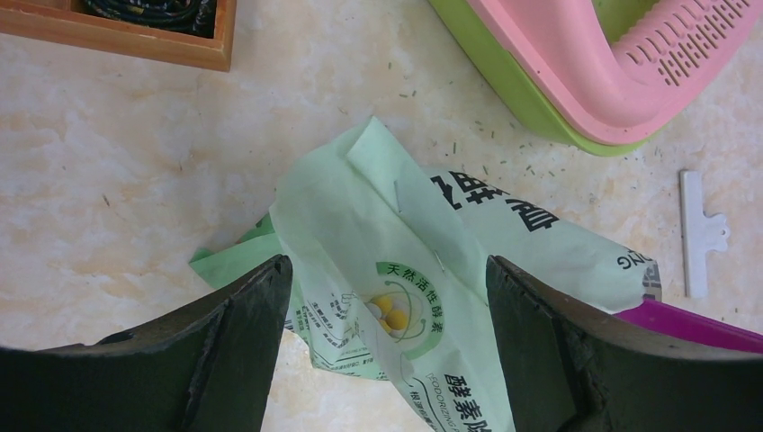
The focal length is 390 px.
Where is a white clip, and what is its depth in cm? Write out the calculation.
Location: (705, 229)
Endpoints: (683, 234), (730, 231)
Span in the image = sqrt((730 - 683)**2 + (234 - 231)**2) = 47 px
Actual span ~ 5.7 cm
Distance = focal length * actual span / span in the image = 390 * 5.7 / 47 = 47.3 cm
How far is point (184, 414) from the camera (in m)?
0.073
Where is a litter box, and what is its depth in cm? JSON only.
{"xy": [596, 67], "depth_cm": 26.5}
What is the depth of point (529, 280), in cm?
11.6
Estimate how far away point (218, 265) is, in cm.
30.0
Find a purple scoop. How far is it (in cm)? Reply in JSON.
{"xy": [655, 315], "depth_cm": 18.7}
